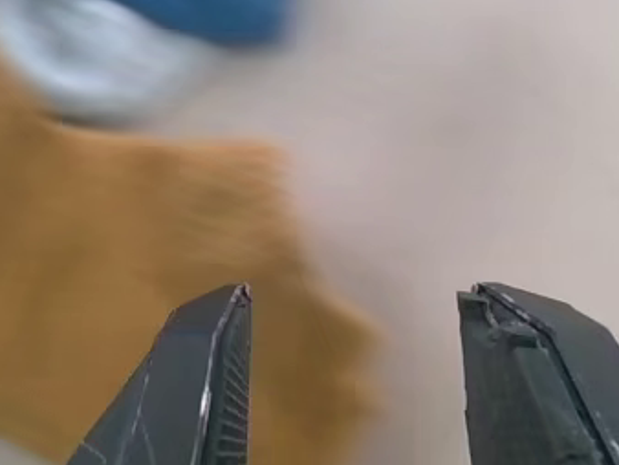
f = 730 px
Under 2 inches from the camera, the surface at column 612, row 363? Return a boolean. false
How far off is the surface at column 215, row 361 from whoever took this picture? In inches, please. 2.9 inches
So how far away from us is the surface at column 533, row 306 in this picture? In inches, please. 3.3 inches
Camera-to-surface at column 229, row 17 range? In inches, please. 9.3 inches
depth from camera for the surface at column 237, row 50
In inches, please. 9.6 inches
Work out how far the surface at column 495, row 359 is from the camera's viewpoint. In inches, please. 3.2 inches
